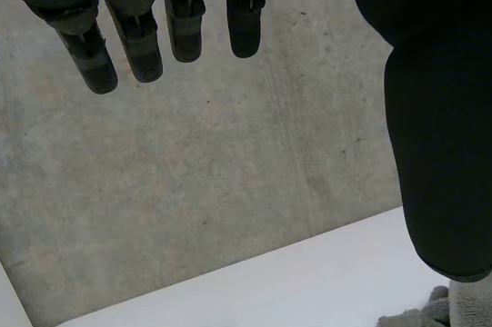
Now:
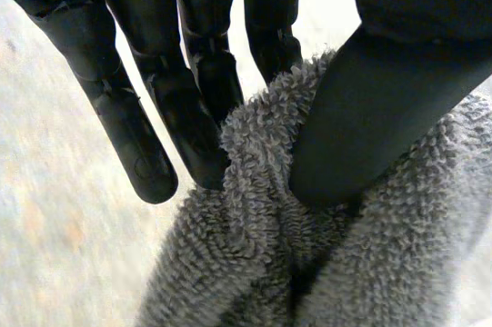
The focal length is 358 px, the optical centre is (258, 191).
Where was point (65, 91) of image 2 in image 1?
out of view
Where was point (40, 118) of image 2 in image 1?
out of view
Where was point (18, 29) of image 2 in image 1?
out of view
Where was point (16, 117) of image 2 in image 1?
out of view
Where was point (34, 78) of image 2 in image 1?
out of view
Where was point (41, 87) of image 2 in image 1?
out of view
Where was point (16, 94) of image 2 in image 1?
out of view
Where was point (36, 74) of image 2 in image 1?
out of view
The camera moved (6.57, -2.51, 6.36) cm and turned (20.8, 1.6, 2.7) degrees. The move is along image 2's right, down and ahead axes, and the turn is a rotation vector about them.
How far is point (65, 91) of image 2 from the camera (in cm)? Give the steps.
Same point in image 1: out of view, so can't triangulate
Estimated depth ≈ 60.7 cm
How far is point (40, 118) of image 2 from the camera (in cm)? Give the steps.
Same point in image 1: out of view, so can't triangulate
Estimated depth ≈ 59.2 cm
